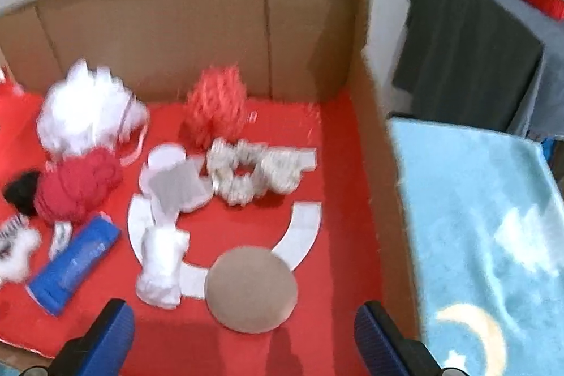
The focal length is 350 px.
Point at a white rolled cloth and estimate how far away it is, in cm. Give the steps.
Pixel: (163, 265)
Endpoints: (156, 306), (168, 223)
Span in pixels = √((168 − 156)² + (306 − 223)²) = 84 px
Physical span ≈ 5.1 cm
Distance = focal length × physical span ÷ span in pixels = 350 × 5.1 ÷ 84 = 21.2 cm
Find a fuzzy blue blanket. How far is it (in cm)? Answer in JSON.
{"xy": [500, 260], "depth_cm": 20.5}
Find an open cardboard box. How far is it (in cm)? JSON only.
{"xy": [381, 192], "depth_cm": 18.4}
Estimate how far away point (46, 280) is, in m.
0.20
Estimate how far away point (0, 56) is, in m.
0.28
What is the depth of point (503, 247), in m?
0.21
